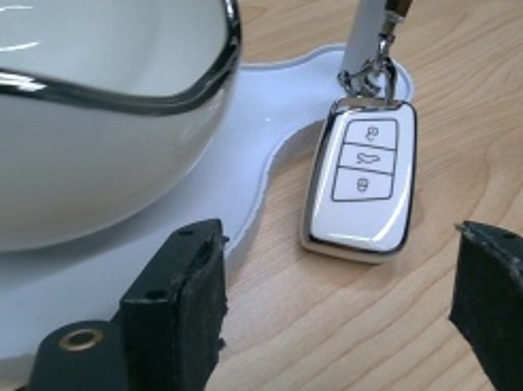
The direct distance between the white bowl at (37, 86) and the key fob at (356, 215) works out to 113 mm.
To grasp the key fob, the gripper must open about 38 mm.
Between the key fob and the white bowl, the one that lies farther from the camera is the key fob.
